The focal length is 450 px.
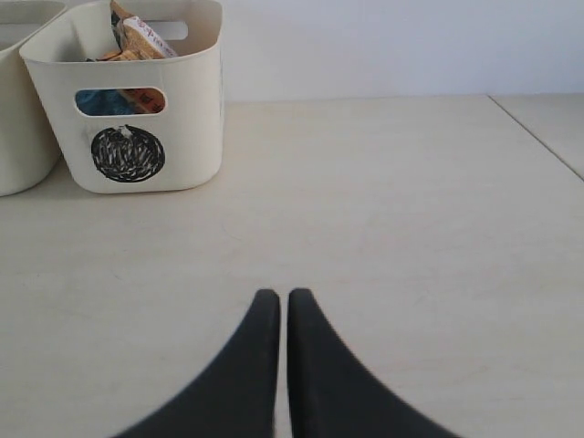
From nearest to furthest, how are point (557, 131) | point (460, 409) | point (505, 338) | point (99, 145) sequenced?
point (460, 409) < point (505, 338) < point (99, 145) < point (557, 131)

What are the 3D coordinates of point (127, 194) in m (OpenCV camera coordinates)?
(-0.173, -0.005, 0.478)

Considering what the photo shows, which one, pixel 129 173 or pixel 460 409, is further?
pixel 129 173

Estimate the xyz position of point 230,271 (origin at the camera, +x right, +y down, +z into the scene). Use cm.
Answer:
(-5.1, 6.2, 38.3)

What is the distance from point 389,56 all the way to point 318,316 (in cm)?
60.2

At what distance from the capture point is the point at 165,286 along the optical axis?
0.370m

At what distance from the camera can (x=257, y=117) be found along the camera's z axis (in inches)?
24.90

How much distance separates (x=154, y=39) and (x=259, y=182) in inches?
7.70

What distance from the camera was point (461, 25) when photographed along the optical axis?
62.0cm

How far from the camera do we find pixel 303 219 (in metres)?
0.441

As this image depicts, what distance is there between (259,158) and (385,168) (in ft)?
0.487

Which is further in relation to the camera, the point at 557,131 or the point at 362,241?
the point at 557,131

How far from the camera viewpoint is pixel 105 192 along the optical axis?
47.2cm

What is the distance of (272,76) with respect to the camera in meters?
0.650

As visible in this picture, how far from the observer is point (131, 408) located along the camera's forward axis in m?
0.285

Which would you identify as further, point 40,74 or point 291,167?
point 291,167

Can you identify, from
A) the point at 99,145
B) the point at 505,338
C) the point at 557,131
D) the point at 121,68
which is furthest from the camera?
the point at 557,131

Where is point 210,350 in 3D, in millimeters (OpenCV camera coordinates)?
(-57, 107, 319)

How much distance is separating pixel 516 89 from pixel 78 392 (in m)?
0.681

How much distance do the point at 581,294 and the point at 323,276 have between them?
0.669ft

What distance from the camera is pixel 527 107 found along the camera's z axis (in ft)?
2.139

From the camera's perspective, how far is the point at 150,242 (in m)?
0.415

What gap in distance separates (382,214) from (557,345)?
0.593 feet
